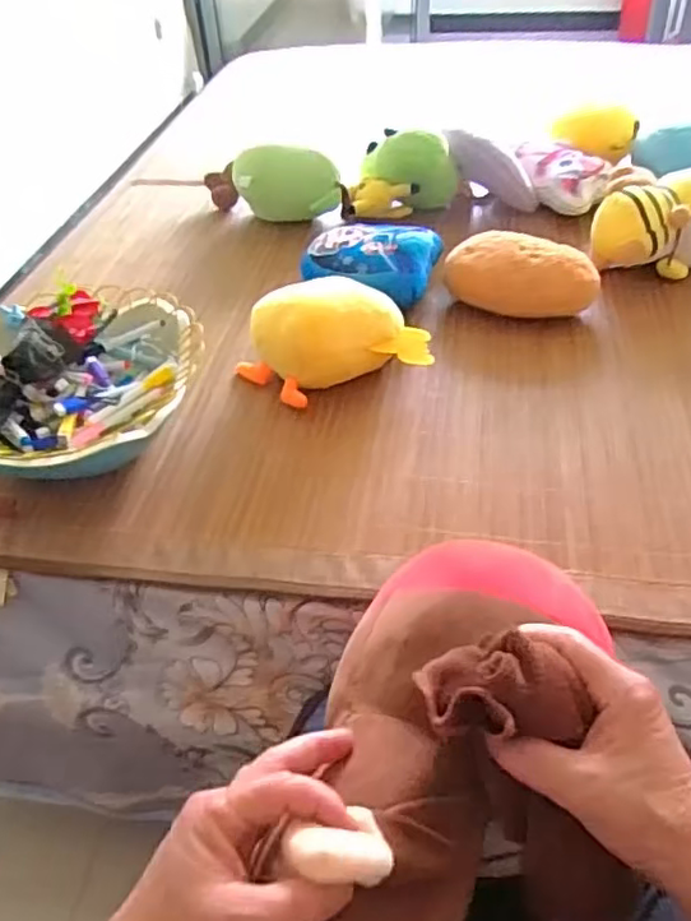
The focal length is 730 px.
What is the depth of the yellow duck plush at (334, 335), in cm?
84.8
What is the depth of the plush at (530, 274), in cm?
97.4
